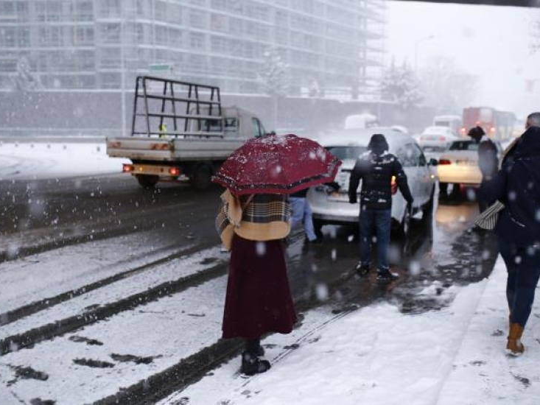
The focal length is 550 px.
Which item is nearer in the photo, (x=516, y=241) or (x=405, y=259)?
(x=516, y=241)

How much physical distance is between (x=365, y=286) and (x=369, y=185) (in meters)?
1.27

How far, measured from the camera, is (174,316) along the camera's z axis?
220 inches

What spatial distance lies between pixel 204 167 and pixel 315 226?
708 cm

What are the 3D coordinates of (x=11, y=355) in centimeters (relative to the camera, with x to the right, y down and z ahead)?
(-216, 128, 460)

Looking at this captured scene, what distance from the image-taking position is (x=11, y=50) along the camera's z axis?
70447mm

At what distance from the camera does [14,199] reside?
1306 centimetres

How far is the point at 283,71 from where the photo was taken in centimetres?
7117

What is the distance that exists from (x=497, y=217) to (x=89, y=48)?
7223 centimetres

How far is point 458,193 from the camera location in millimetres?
15517

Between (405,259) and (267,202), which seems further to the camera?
(405,259)

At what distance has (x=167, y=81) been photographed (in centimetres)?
1576

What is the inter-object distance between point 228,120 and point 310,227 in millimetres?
9497

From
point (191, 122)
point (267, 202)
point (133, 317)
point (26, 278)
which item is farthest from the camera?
point (191, 122)

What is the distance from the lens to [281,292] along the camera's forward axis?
4.28 meters

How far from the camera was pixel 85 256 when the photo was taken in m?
7.82

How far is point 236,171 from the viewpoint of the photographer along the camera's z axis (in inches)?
161

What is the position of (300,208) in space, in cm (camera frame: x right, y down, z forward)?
(48, 10, 847)

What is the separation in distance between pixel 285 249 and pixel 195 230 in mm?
2040

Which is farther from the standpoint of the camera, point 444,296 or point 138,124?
point 138,124

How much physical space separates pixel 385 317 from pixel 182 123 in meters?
46.4

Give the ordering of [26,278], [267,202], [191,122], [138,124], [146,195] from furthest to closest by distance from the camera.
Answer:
[138,124]
[191,122]
[146,195]
[26,278]
[267,202]

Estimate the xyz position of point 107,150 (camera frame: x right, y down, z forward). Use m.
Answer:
(-4.43, -1.42, 14.99)
